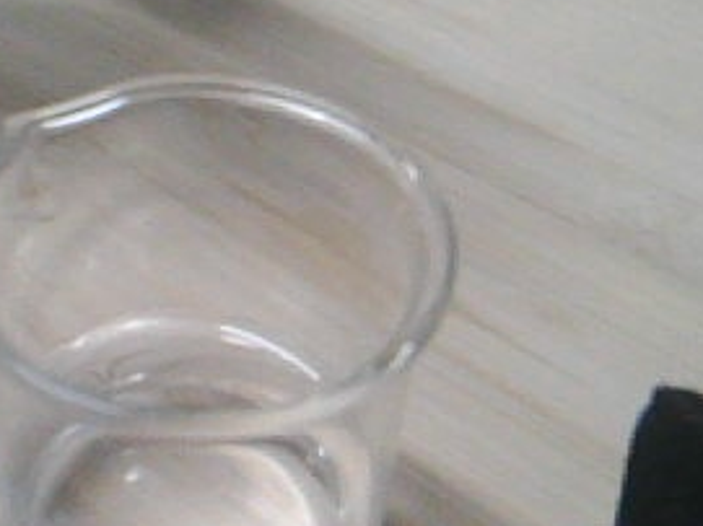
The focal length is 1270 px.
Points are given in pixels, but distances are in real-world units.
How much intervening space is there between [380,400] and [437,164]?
6.3 centimetres

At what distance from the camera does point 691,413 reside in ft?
0.378

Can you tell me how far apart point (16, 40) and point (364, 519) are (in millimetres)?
126

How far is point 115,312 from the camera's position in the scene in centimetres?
17.0

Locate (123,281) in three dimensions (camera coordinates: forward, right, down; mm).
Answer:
(172, -31, 3)

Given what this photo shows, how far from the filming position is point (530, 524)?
16.9 centimetres

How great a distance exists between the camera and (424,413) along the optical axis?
0.181 metres

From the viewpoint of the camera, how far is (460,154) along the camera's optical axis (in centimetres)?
22.6

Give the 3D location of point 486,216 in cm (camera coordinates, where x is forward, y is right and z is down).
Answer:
(21.4, 2.2, -0.8)

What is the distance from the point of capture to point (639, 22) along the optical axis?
10.46 inches

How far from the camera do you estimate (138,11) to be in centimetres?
24.8

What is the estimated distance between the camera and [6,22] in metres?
0.240

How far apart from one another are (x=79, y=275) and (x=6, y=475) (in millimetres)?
30

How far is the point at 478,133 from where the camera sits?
0.231 m

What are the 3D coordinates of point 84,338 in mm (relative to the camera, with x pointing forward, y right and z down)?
(164, -35, 10)
